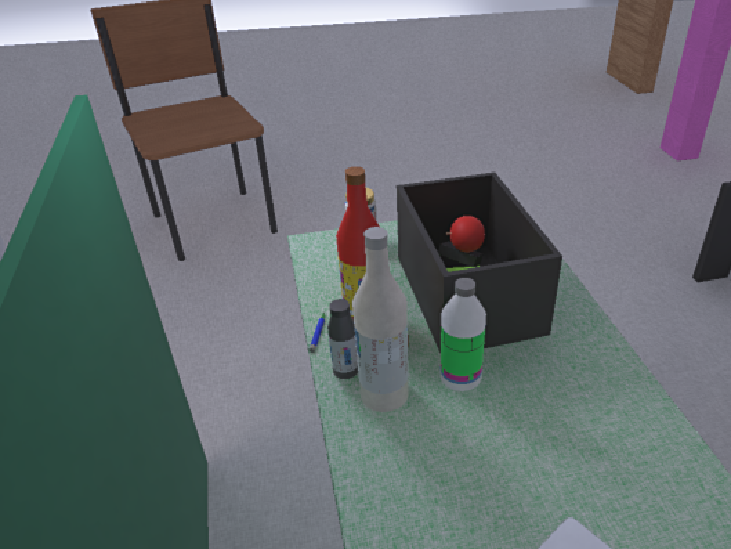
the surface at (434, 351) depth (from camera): 1070mm
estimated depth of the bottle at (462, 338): 928mm
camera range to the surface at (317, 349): 1095mm
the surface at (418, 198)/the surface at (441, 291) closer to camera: the surface at (441, 291)
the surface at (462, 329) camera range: 918mm
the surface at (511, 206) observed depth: 1137mm
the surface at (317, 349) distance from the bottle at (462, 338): 282mm
